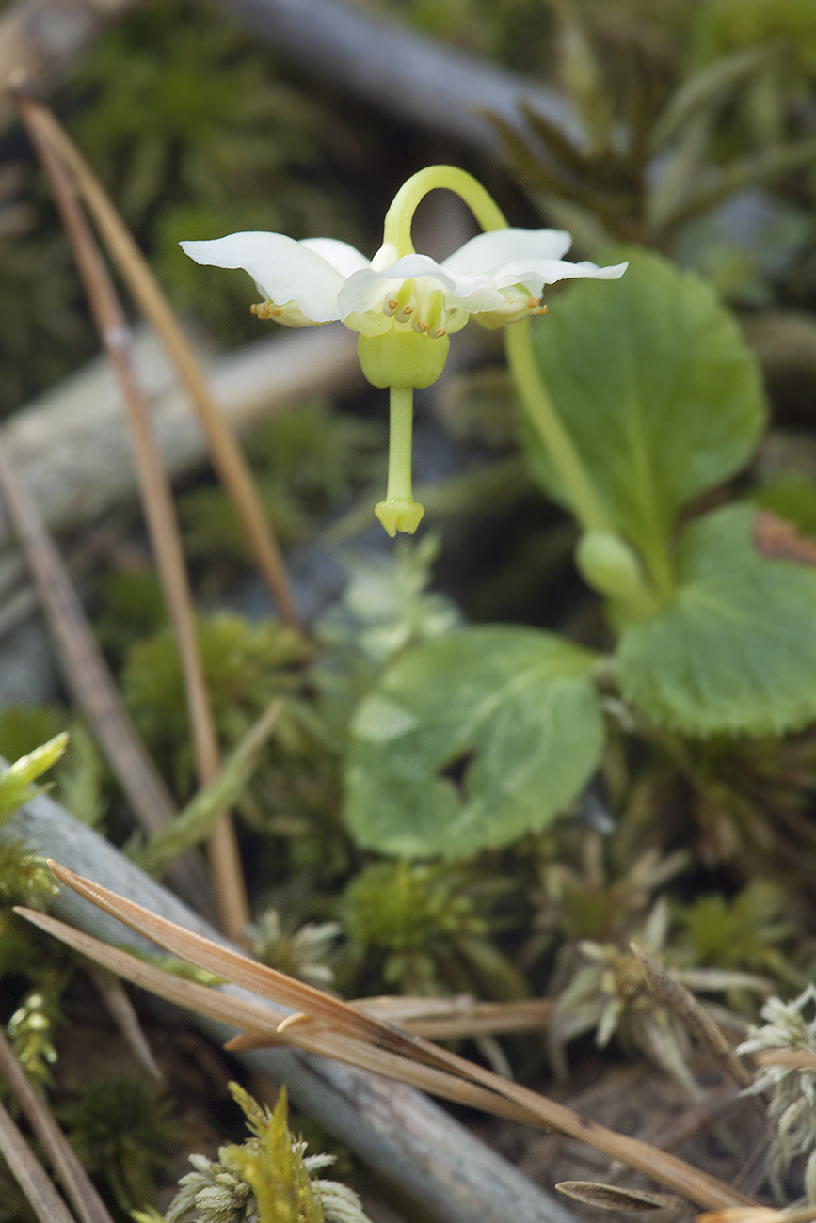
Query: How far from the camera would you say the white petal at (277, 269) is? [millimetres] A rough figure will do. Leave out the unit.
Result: 54
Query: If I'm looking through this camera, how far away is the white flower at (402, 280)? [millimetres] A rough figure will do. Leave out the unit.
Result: 54
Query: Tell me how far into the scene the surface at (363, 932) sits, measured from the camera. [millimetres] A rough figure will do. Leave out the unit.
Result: 65
